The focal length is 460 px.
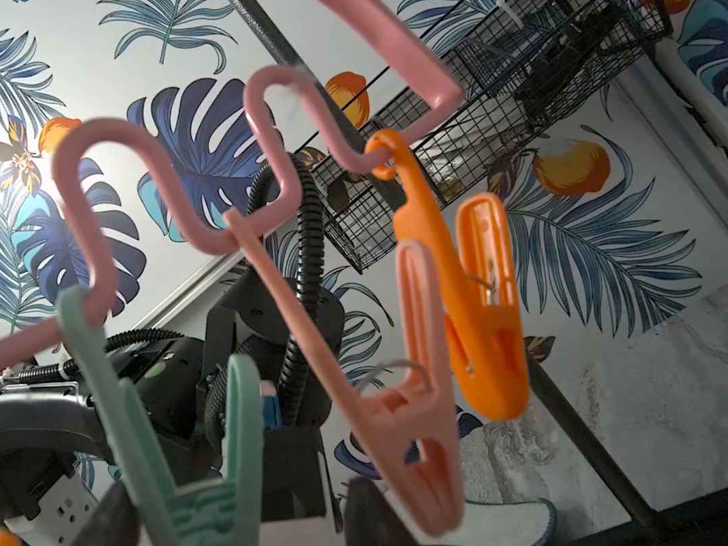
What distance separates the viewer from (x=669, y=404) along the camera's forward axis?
1.839ft

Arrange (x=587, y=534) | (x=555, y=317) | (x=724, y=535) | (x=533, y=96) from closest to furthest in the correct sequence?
1. (x=724, y=535)
2. (x=587, y=534)
3. (x=533, y=96)
4. (x=555, y=317)

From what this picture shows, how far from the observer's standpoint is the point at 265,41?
33.1cm

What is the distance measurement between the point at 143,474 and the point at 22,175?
0.76 metres

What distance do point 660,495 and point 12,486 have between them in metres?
0.57

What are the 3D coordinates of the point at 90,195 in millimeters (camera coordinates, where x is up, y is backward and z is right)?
(112, -627, -423)

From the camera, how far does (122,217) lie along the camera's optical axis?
0.64 m

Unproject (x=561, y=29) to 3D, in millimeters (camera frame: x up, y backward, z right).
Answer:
(226, -503, 185)

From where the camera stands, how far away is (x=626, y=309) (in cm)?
71.4

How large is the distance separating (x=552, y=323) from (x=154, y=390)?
1.923 ft

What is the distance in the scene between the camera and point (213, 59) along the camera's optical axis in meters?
0.60

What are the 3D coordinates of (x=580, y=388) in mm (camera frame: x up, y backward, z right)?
(-127, -646, 247)

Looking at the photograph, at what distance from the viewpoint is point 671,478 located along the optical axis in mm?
496

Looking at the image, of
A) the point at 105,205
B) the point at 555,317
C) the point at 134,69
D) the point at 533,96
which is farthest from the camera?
the point at 555,317

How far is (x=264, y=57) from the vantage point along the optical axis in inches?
23.58

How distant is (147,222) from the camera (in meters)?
0.65

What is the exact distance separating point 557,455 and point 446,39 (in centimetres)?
47.0

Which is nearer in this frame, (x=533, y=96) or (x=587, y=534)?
(x=587, y=534)

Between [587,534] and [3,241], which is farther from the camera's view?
[3,241]

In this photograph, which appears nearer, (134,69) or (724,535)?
(724,535)

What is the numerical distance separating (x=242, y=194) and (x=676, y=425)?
0.53 meters

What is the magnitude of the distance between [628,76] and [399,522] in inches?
25.64

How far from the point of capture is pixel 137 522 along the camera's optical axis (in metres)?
0.08
